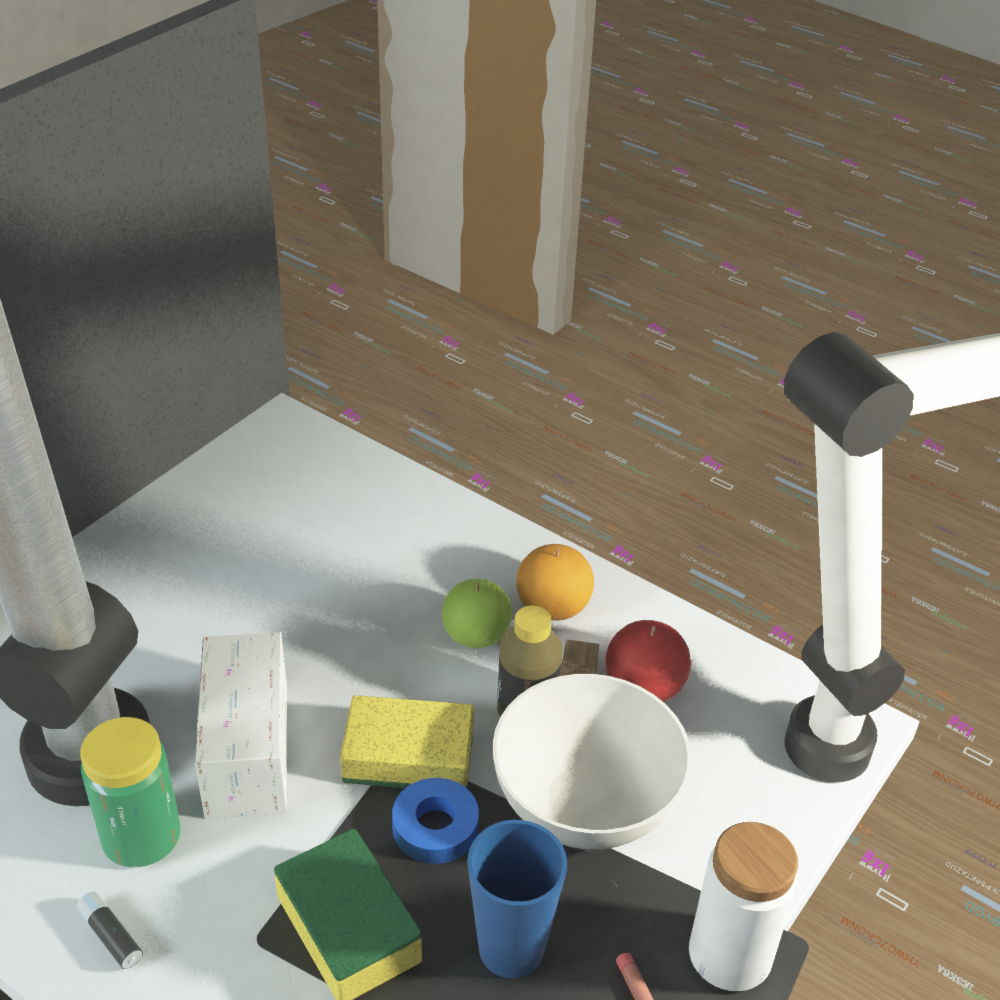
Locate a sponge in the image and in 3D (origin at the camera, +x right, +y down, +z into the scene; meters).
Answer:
[348, 915], at (-0.111, 0.304, 1.017)

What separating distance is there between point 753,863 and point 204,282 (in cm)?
77.4

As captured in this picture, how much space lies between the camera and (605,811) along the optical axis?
1135 mm

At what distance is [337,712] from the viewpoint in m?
1.211

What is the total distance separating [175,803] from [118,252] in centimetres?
49.7

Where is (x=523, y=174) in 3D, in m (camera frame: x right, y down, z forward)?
(0.046, -0.635, 2.712)

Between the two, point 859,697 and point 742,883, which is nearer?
point 742,883

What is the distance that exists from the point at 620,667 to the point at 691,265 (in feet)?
6.778

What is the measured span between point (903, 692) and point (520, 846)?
1.350 m

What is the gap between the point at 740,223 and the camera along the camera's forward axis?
10.708ft

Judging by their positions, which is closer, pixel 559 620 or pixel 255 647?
pixel 255 647

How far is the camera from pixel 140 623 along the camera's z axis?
1.281 metres

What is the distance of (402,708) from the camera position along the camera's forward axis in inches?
46.01

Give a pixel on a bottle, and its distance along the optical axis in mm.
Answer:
(527, 655), 1148 mm

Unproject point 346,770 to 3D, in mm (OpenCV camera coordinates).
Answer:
(-126, 222, 1140)

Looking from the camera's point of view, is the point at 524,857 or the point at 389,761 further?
the point at 389,761

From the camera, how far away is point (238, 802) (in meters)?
1.115

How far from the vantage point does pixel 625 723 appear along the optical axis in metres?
1.168

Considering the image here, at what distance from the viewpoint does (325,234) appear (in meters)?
3.170
